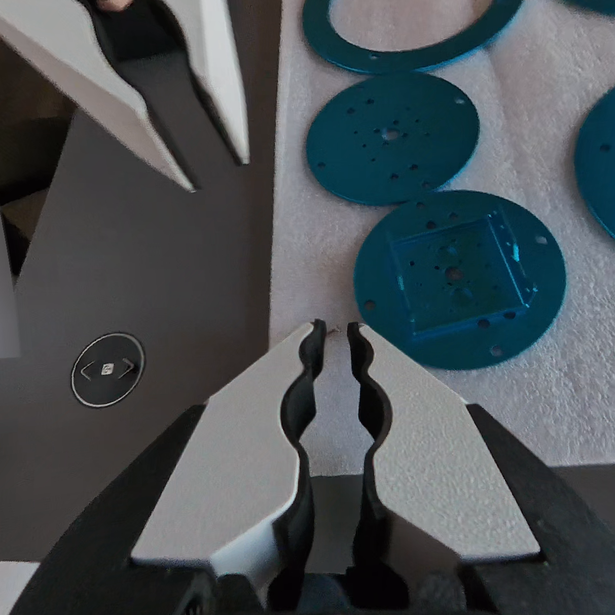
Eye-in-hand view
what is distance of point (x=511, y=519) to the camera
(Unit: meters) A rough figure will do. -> 0.06 meters or so.
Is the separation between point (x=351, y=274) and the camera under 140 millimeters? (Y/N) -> N
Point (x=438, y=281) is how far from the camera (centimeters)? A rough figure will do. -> Estimated at 16 centimeters.
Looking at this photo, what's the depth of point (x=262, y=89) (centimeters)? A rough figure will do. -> It's roughly 25 centimeters from the lens.
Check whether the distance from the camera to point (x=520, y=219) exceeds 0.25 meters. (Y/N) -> N
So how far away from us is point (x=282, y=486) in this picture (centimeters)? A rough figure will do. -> The camera is 7 centimeters from point (x=282, y=486).
